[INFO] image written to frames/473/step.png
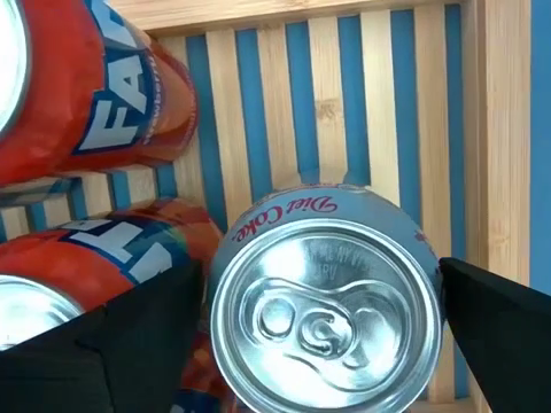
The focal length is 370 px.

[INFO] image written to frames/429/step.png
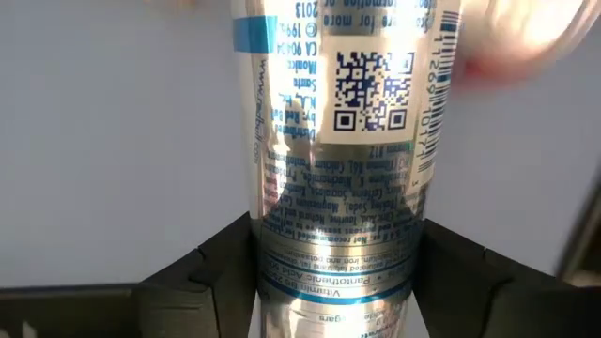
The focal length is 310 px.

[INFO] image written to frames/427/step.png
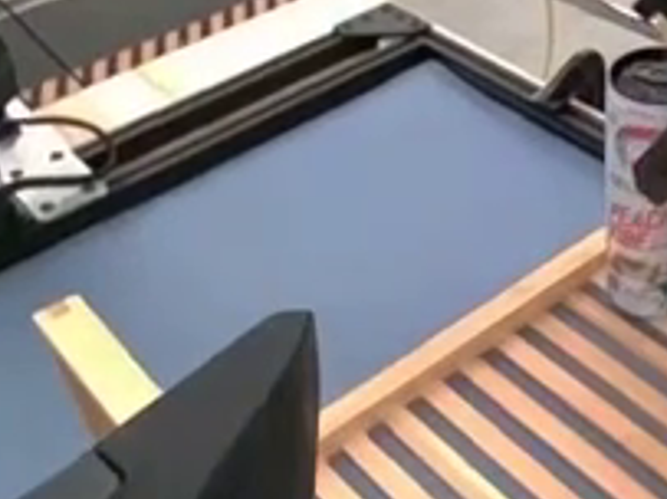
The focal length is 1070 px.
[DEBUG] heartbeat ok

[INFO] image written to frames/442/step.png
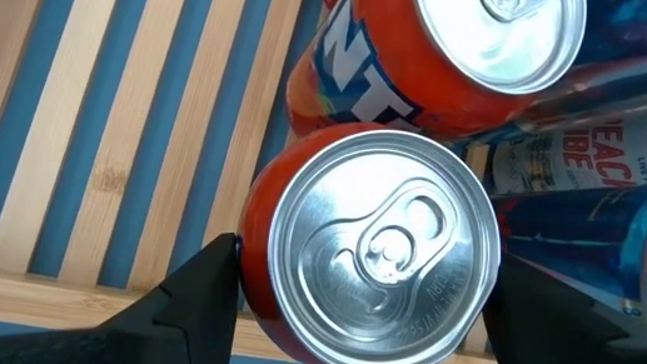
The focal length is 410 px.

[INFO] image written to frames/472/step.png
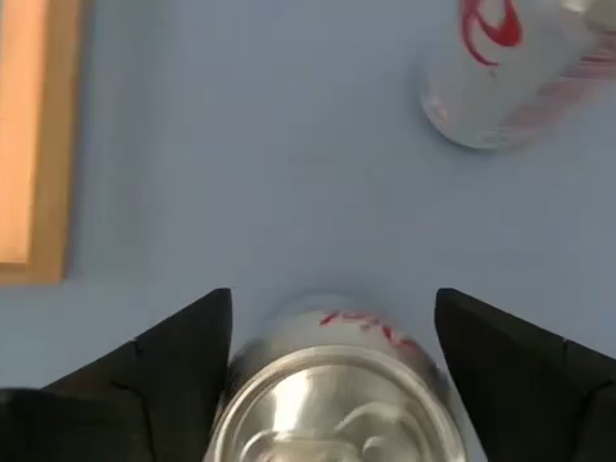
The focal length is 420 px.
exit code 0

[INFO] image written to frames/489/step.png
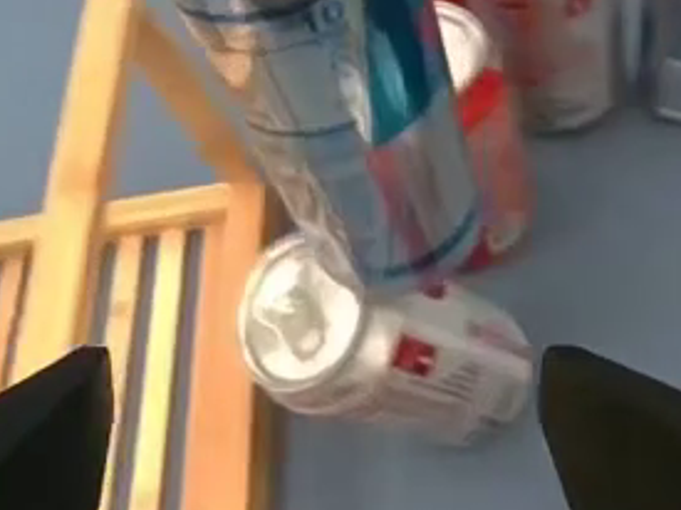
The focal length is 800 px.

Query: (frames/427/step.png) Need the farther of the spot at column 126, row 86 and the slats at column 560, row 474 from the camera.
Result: the spot at column 126, row 86
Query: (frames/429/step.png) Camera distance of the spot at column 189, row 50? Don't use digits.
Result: twenty centimetres
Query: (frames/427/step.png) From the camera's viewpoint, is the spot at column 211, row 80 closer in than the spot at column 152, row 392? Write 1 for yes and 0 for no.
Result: 0
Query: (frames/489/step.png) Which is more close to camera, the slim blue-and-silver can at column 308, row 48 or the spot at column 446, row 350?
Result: the slim blue-and-silver can at column 308, row 48
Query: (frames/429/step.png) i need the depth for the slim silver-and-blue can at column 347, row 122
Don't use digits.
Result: six centimetres
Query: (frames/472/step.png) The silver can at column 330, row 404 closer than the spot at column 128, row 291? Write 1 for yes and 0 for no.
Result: 1
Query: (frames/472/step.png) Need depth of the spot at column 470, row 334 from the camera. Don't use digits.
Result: nine centimetres
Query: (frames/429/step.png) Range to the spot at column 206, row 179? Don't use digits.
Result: twenty-two centimetres
